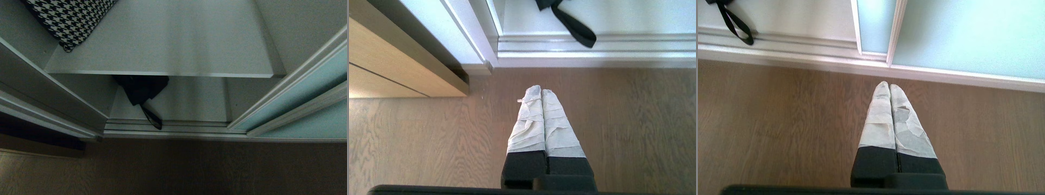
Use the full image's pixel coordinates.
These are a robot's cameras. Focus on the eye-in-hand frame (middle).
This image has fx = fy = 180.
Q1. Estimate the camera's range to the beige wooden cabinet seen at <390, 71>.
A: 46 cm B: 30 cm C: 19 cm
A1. A: 46 cm

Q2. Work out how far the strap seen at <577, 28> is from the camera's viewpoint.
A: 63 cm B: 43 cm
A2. A: 63 cm

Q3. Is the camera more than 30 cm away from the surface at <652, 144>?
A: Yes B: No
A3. A: Yes

